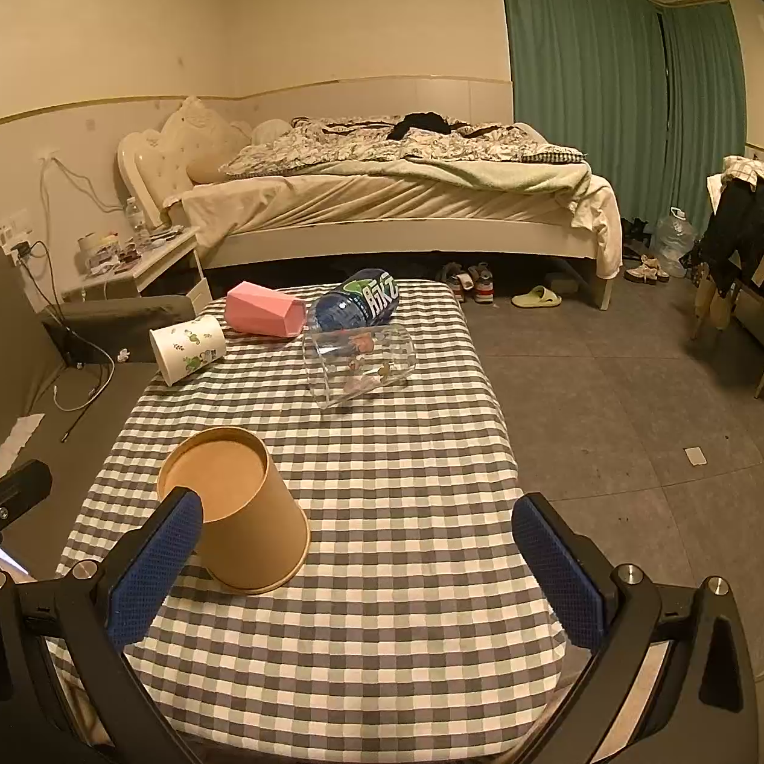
Turn the image a quarter turn counterclockwise. Which of the blue bottle at pixel (x=367, y=299) or the brown paper cup would then be further left?

the blue bottle

Printing this photo line by line beginning at the top, would the brown paper cup start printing earlier than the blue bottle at pixel (x=367, y=299)?

no

Suppose a radar at the camera lens pinged once. Would the echo off the brown paper cup arrive after the echo off the blue bottle at pixel (x=367, y=299)?

no

Would the brown paper cup need a longer hook than the blue bottle at pixel (x=367, y=299) to pull it in to the camera?

no

